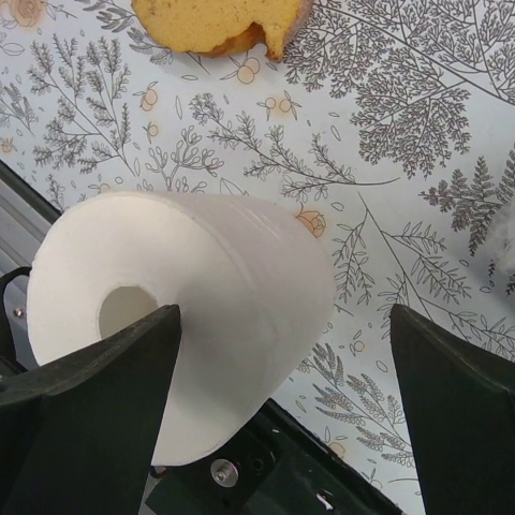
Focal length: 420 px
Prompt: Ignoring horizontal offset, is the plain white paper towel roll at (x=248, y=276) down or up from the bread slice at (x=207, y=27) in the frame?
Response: Down

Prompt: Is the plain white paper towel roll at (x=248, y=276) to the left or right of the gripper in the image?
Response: Left

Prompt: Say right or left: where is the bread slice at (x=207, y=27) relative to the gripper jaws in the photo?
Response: Left

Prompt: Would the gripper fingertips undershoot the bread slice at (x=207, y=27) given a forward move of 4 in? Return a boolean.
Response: True

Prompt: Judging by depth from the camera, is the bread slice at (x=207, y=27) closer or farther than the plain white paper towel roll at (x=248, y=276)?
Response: Farther

